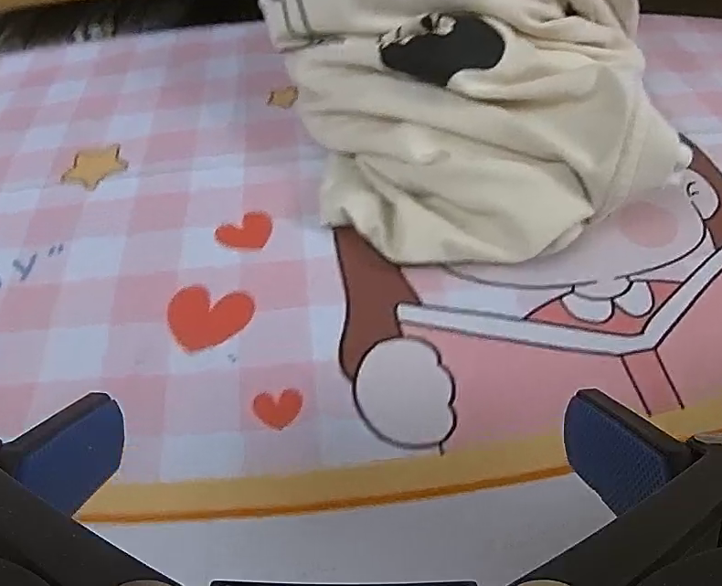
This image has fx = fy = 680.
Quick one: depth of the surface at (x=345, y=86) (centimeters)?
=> 28.2 centimeters, roughly.
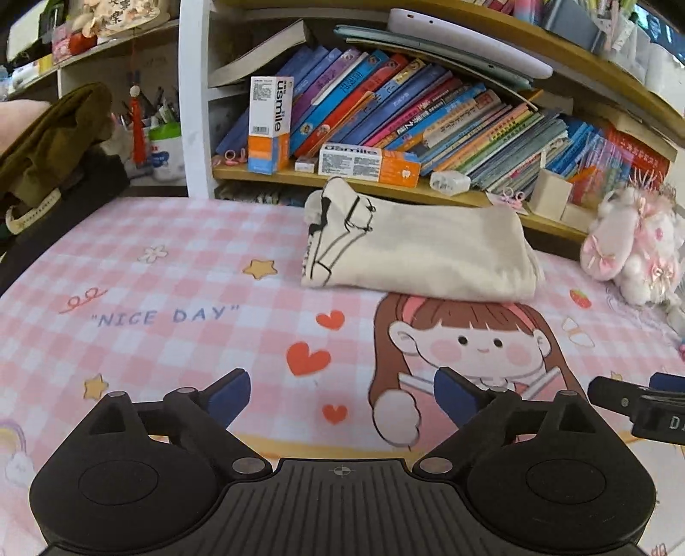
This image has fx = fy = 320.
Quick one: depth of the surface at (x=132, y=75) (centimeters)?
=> 53.9 centimeters, roughly.
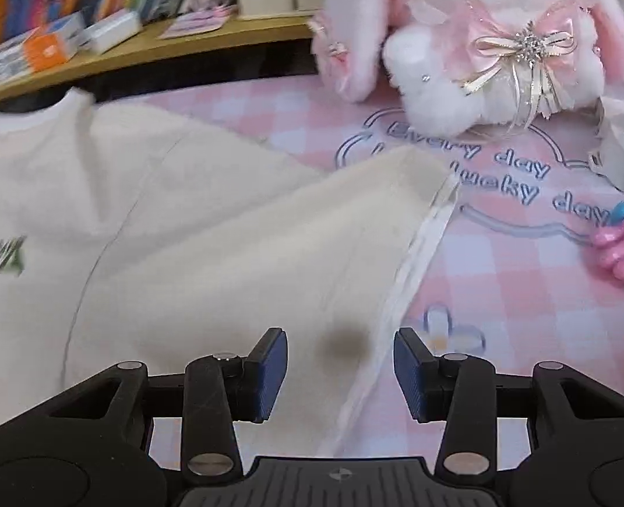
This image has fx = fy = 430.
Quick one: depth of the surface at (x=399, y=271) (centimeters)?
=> 21.7 centimeters, roughly.
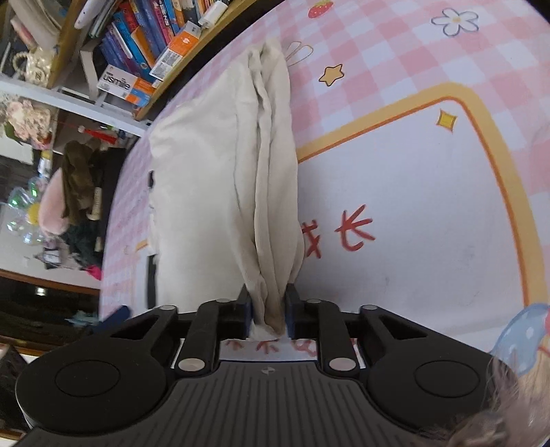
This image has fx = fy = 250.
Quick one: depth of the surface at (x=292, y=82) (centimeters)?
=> 22.0 centimeters, roughly.
